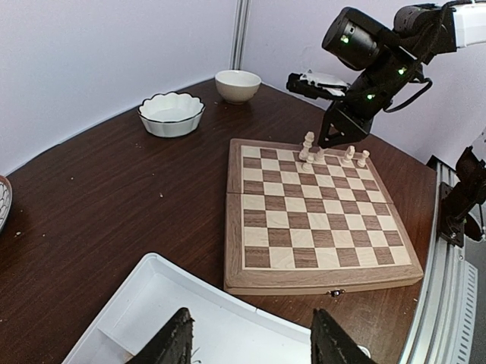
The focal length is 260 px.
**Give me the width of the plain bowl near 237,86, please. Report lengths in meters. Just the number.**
0.101

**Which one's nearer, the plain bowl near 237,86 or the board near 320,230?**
board

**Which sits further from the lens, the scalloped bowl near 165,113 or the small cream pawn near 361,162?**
scalloped bowl

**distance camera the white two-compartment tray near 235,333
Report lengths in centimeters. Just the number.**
24.9

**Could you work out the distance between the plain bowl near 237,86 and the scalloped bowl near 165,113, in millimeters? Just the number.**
175

